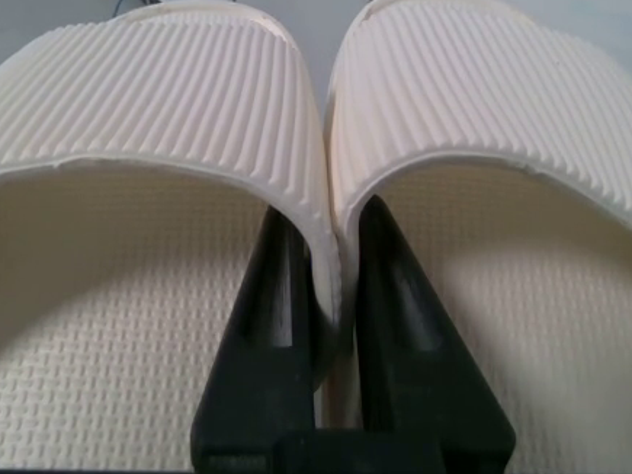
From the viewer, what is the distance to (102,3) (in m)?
1.47

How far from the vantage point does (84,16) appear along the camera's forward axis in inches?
57.12

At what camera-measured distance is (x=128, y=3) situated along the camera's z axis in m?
1.45

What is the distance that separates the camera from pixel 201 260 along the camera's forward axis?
14.5 centimetres

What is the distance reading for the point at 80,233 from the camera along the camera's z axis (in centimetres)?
14.3

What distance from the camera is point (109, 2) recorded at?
1.47 m

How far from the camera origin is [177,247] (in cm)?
14.7

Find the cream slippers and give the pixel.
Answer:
(151, 127)

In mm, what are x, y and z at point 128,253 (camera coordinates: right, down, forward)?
(-59, 5, 147)

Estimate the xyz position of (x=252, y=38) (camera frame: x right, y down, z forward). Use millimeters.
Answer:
(-22, -70, 164)

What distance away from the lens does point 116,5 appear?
4.776ft
